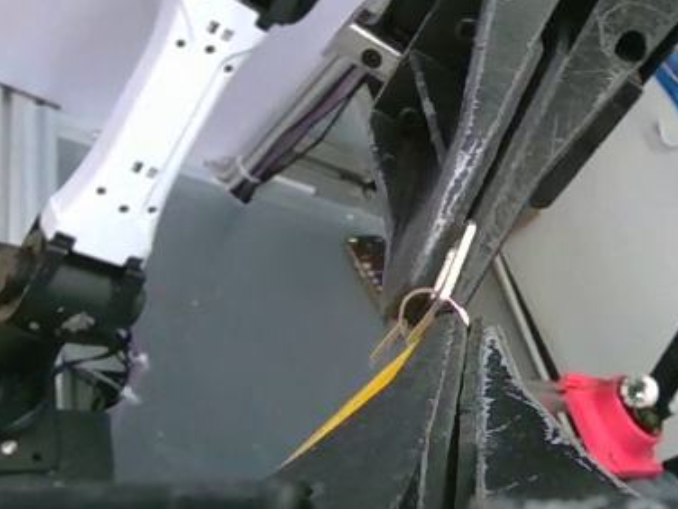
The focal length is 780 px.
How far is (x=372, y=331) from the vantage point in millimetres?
955

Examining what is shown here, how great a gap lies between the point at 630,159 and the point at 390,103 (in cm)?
278.5

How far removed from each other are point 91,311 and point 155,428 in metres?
0.158

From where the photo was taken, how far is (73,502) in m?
0.037

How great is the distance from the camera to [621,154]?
2794mm

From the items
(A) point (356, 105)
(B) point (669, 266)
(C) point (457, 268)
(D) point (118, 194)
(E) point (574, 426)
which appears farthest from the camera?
(B) point (669, 266)

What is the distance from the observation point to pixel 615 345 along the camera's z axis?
2706mm

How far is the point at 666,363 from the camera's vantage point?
103.7 cm

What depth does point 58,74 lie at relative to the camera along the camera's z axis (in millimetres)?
833

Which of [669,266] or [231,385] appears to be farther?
[669,266]

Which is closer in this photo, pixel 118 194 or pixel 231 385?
pixel 118 194

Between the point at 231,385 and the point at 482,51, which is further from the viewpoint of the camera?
the point at 231,385

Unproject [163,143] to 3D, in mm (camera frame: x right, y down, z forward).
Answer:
(-113, -75, 549)

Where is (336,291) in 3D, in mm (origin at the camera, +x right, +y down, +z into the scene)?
(2, 44, 962)

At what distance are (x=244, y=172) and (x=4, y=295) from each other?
39.1cm

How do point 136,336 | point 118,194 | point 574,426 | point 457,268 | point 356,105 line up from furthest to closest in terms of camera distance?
point 356,105 → point 574,426 → point 136,336 → point 118,194 → point 457,268

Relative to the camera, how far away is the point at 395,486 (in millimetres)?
74

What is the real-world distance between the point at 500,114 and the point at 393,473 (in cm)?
10.3

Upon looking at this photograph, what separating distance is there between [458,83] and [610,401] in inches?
38.05

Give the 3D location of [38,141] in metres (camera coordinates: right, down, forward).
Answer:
(-0.281, -0.111, 0.817)

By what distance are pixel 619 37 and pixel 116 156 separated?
427mm

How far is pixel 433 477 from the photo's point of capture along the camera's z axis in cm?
8.0

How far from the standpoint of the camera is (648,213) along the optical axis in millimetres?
2675
